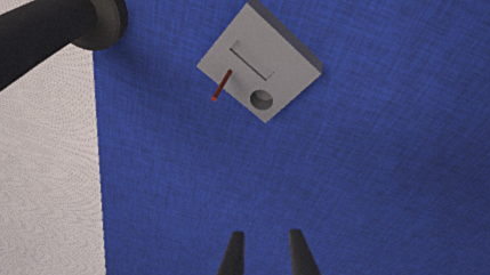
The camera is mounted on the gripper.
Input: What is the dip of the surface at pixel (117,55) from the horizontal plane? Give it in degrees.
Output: 0°
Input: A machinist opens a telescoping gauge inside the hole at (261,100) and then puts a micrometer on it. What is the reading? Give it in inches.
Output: 1.0 in
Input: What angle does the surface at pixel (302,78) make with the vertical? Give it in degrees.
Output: 90°
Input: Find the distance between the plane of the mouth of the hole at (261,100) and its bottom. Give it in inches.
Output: 0.9 in
